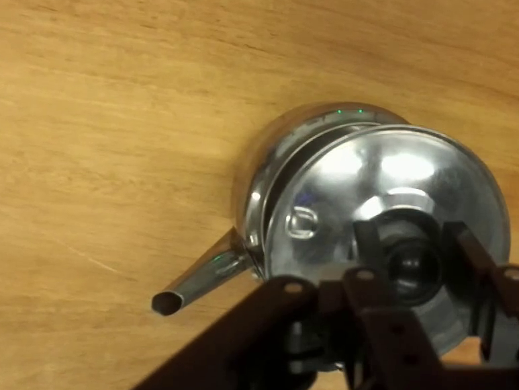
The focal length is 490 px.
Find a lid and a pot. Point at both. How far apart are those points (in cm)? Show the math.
Lid: at (396, 167), depth ≈ 17.5 cm
Pot: at (340, 167), depth ≈ 17.3 cm
Difference across the image ≈ 2.0 cm
Depth difference = 17.5 - 17.3 = 0.2 cm
Distance = √(difference across the image² + depth difference²) = √(2.0² + 0.2²) = 2.0 cm
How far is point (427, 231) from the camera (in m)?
0.172
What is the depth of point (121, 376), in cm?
29.6
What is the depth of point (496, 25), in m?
0.313
